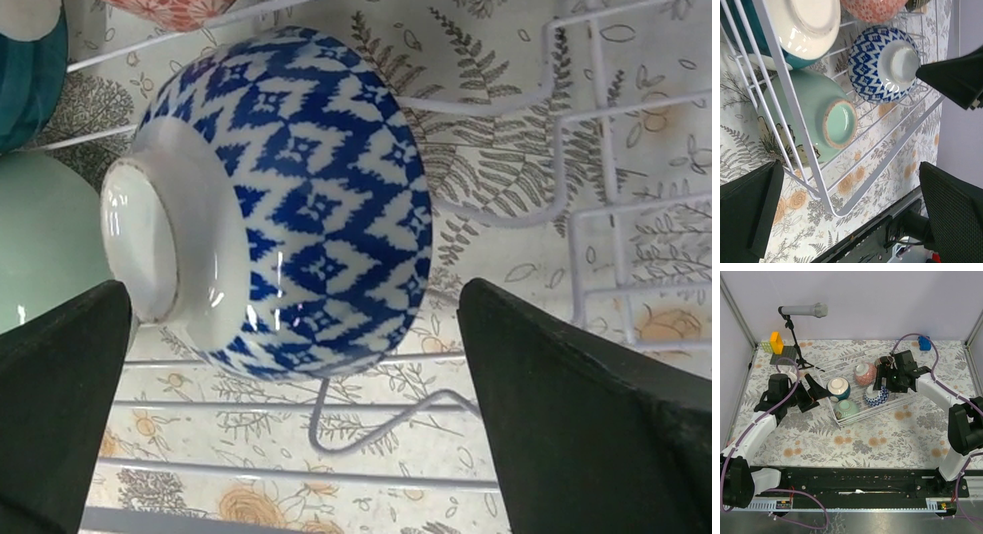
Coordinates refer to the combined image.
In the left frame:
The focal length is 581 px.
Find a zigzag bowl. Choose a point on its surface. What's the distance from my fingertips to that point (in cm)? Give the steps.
Where the fingertips would meet: pixel (293, 290), depth: about 14.9 cm
Zigzag bowl: pixel (285, 201), depth: about 14.1 cm
Ahead = object depth - fingertip depth = 14.1 - 14.9 = -0.8 cm
Right of the fingertips: about -0.2 cm
Down from the fingertips: about -2.3 cm
Straight-line distance = sqrt(ahead^2 + right^2 + down^2) = sqrt((-0.8)^2 + (-0.2)^2 + (-2.3)^2) = 2.4 cm
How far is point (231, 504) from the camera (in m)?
0.318
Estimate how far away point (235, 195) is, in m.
0.144
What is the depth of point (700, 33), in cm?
18.4
